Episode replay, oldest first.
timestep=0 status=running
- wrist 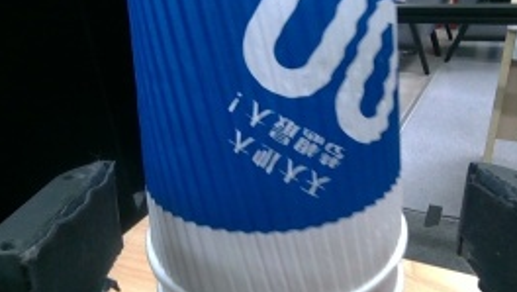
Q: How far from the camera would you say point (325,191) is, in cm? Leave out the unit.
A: 8.3
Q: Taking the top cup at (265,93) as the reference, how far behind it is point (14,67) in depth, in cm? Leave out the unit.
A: 94.9
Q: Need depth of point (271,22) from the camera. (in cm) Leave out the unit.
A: 6.7
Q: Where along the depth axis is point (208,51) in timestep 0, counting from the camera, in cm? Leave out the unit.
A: 6.9
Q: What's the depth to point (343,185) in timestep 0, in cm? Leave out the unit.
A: 9.1
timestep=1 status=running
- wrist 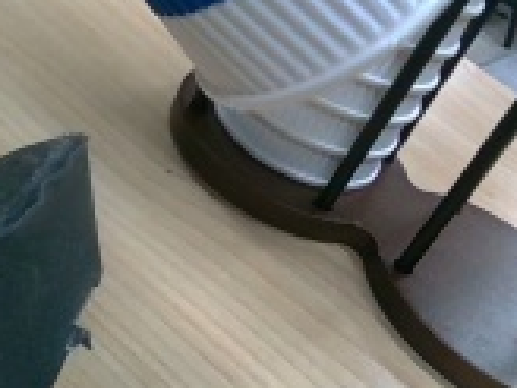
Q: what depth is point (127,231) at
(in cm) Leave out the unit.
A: 22.5
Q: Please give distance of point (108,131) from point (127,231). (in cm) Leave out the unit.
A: 5.2
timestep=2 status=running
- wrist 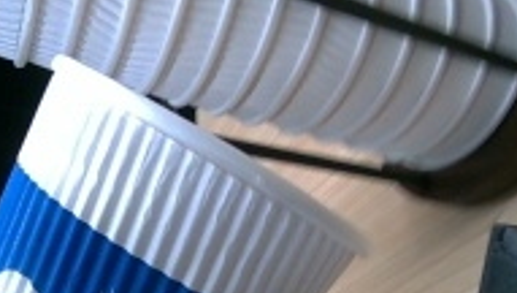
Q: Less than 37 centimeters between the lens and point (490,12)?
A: yes
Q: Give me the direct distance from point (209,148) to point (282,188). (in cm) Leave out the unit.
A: 1.3
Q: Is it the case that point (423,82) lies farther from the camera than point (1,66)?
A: no
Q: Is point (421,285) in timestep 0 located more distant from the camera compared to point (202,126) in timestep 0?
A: yes
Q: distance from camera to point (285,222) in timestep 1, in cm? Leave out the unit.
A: 25.5
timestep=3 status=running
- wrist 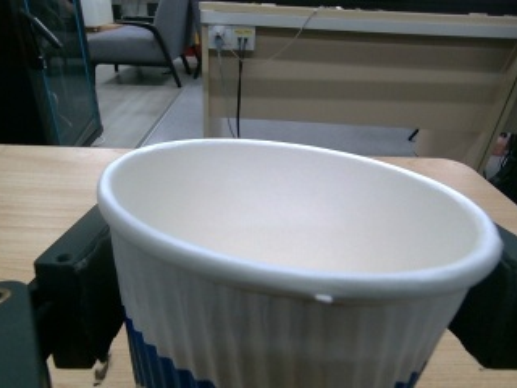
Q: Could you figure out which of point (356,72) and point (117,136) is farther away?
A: point (117,136)
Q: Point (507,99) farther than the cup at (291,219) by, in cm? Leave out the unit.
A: 126.6
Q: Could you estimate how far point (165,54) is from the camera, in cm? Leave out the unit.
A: 294.4
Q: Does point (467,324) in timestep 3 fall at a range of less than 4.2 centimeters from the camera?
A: no
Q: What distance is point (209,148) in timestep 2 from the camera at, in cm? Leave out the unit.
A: 8.4
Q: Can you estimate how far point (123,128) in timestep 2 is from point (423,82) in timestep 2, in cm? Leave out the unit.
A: 16.5
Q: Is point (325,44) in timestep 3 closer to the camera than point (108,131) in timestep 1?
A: no
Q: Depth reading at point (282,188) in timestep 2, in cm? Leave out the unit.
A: 8.8
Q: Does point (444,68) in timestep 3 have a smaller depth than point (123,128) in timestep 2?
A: no
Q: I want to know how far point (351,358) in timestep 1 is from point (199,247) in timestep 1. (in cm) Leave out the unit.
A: 6.1
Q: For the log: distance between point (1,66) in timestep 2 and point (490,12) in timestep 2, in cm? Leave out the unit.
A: 132.4
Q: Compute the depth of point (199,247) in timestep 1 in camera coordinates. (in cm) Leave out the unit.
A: 23.3
